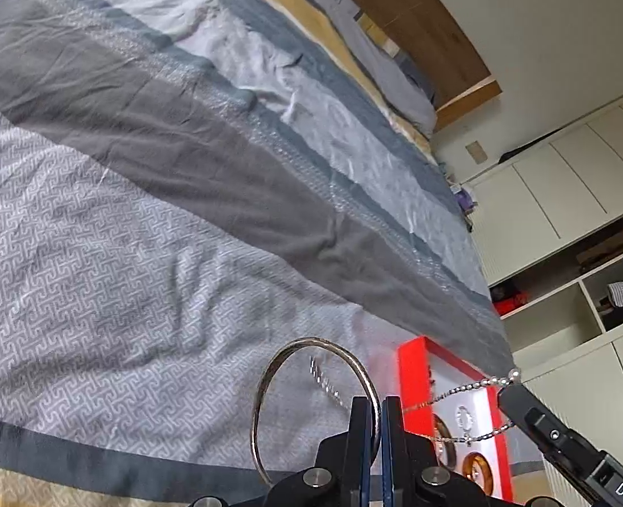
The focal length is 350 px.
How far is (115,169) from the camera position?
233mm

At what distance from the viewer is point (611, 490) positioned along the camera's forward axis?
0.083 m

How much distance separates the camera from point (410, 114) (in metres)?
1.403

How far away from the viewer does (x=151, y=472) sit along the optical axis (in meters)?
0.144

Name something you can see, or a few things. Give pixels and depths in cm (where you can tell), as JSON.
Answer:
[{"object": "bed cover", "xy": [111, 224], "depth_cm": 21.0}, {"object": "thin silver bangle", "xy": [277, 378]}, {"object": "chain", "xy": [460, 391]}]

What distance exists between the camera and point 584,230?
135.2 centimetres

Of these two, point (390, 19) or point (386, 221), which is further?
point (390, 19)

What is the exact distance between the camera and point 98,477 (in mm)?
123

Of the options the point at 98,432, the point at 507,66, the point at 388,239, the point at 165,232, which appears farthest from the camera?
the point at 507,66

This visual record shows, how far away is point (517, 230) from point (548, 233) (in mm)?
184

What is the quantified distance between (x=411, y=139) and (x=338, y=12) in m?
0.605

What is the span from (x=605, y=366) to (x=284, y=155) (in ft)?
4.758

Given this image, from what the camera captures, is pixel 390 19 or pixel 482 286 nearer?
pixel 482 286

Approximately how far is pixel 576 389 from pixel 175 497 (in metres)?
1.537

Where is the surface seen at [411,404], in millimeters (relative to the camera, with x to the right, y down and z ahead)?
(102, 156, 331)

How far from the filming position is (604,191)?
52.90 inches

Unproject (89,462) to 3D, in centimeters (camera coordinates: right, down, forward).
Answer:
(-11.6, 9.2, 12.5)

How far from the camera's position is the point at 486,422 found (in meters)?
0.431
